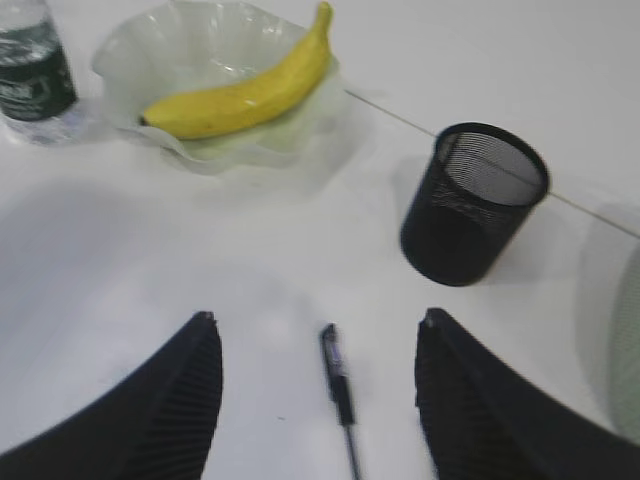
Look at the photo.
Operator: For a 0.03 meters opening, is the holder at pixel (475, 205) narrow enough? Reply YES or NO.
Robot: NO.
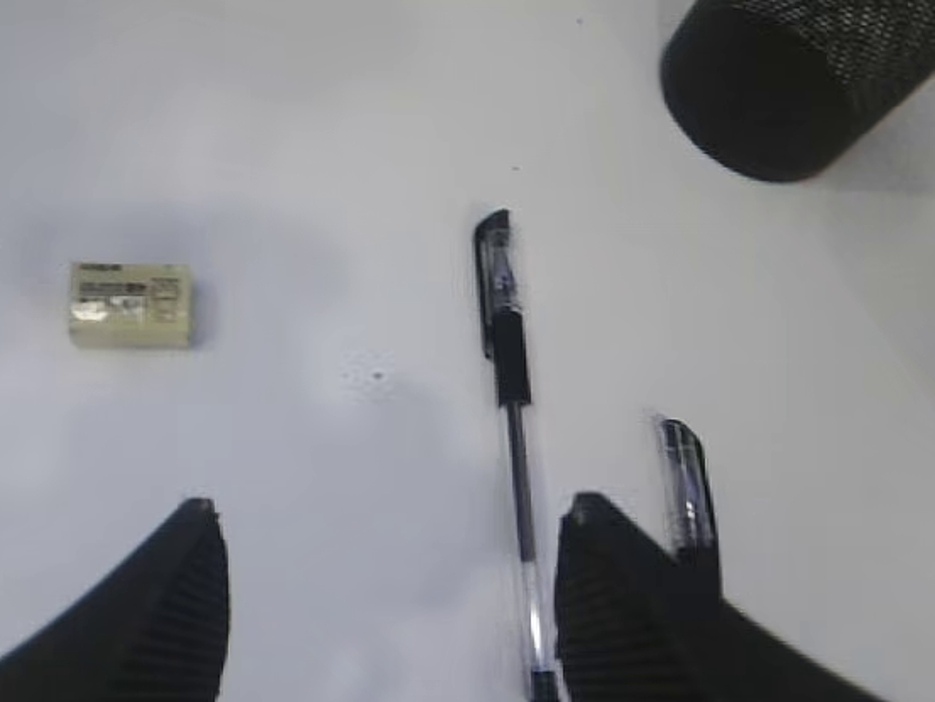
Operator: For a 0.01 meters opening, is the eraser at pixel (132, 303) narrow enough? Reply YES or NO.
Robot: NO.
